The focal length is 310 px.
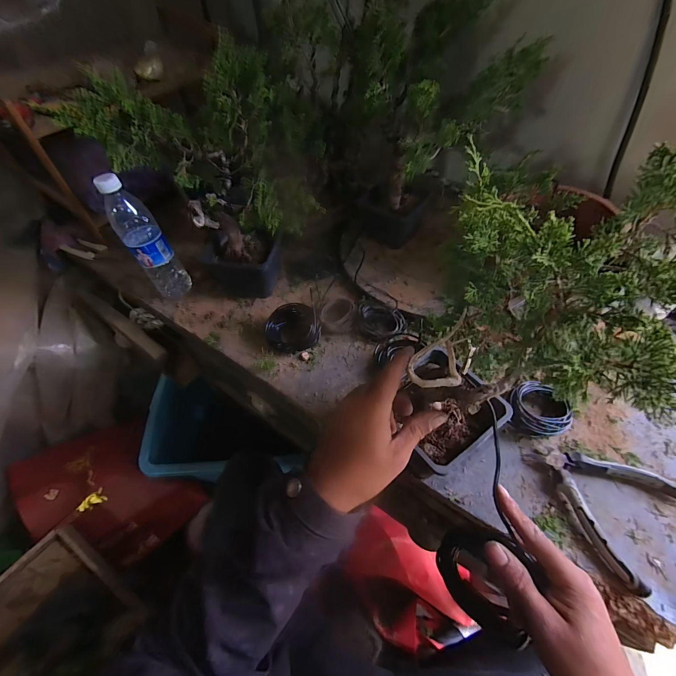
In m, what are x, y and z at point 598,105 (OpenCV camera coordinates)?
(0.436, -0.390, 0.521)

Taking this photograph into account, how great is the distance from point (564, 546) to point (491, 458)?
103 mm

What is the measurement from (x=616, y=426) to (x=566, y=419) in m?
0.068

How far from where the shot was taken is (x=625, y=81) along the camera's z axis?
1.585 feet

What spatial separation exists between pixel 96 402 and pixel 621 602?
102.4 centimetres

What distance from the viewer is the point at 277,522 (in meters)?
0.256

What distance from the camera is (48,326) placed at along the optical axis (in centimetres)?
68.6

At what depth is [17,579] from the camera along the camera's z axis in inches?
24.97

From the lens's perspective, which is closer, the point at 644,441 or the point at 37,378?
the point at 644,441

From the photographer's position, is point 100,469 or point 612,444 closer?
point 612,444

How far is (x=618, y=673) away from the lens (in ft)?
0.741

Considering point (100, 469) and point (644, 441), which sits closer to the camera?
point (644, 441)

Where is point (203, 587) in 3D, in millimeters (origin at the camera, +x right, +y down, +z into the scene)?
(-113, 210, 262)

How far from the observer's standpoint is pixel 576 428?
0.404 meters

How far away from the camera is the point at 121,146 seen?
1.465ft

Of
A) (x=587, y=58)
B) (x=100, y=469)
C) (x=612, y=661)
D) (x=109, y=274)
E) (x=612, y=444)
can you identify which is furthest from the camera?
(x=100, y=469)

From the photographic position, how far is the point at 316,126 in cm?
52.1

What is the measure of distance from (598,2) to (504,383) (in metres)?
0.623

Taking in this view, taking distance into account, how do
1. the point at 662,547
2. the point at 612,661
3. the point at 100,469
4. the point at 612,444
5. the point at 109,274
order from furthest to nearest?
the point at 100,469 > the point at 109,274 > the point at 612,444 > the point at 662,547 > the point at 612,661

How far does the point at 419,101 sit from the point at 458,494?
493mm

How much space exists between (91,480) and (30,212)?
0.658m

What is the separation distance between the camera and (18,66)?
650mm

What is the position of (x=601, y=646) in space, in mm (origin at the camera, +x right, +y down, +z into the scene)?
(195, 229, 231)
